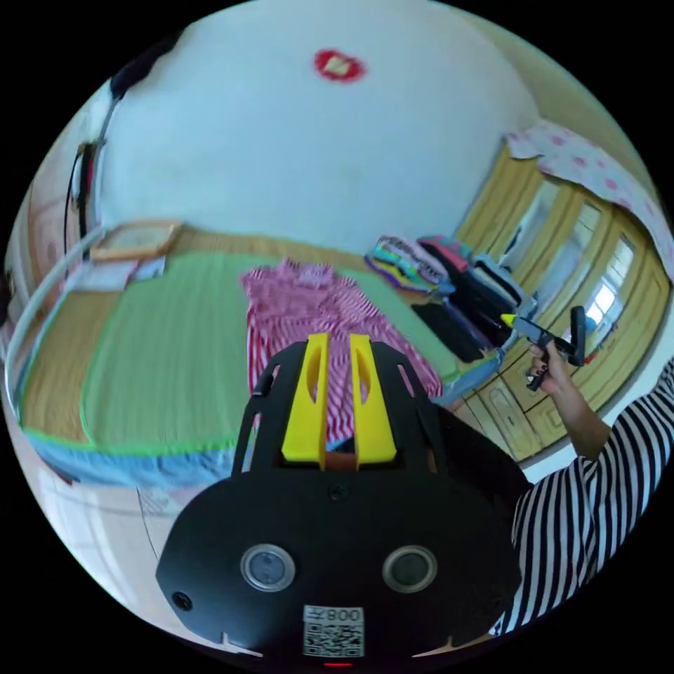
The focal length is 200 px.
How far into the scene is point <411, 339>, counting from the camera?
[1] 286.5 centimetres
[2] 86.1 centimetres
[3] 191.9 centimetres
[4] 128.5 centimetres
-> 2
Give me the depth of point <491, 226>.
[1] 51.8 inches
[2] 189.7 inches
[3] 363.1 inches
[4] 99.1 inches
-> 1
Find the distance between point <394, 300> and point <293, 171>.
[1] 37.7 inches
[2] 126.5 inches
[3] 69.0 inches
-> 1
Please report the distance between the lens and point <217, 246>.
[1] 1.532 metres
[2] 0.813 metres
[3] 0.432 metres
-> 2
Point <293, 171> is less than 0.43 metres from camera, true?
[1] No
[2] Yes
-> 1
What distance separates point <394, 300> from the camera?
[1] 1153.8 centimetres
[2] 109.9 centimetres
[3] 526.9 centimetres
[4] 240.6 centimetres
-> 2
